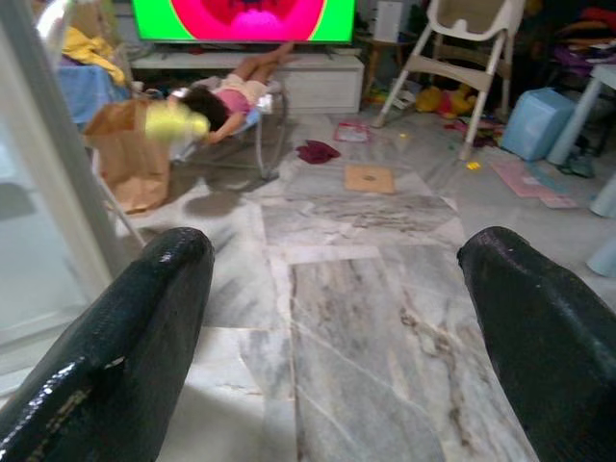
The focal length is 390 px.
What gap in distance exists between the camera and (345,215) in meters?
1.444

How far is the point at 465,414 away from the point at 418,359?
6.14 inches

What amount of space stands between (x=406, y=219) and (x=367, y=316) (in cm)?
49.0

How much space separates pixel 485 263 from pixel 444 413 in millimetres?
917

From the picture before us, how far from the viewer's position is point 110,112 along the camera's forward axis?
1337mm

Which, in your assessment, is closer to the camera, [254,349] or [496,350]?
[496,350]

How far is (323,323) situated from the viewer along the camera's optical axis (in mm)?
1049

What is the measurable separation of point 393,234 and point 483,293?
1294 millimetres

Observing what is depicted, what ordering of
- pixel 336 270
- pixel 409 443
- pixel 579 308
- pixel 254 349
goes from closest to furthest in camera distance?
pixel 579 308 → pixel 409 443 → pixel 254 349 → pixel 336 270

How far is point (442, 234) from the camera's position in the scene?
4.512ft

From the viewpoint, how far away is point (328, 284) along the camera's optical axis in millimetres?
1162

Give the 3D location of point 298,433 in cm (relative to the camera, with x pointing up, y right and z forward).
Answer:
(-43.9, -1.8, 82.7)

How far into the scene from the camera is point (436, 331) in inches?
41.03

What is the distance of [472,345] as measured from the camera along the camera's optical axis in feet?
3.328

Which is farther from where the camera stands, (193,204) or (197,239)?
(193,204)

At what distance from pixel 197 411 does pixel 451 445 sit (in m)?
0.548

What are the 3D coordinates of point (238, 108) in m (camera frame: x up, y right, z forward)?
(0.435, -0.254, 1.437)

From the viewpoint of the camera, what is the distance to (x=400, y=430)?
83.7 centimetres

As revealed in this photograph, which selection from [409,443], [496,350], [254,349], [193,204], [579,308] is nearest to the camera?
[579,308]

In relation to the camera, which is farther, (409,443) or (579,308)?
(409,443)

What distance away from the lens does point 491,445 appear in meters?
0.822

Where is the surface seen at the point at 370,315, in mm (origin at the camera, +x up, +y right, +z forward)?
(-244, 173, 1076)

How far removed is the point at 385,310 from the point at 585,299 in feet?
3.497
